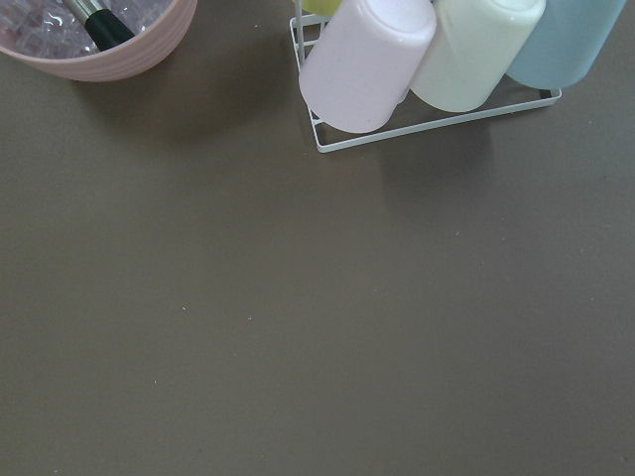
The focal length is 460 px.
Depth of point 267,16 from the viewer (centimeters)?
About 44.8 centimetres
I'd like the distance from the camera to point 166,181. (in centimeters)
About 42.1 centimetres
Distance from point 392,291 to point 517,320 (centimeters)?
About 11.0 centimetres
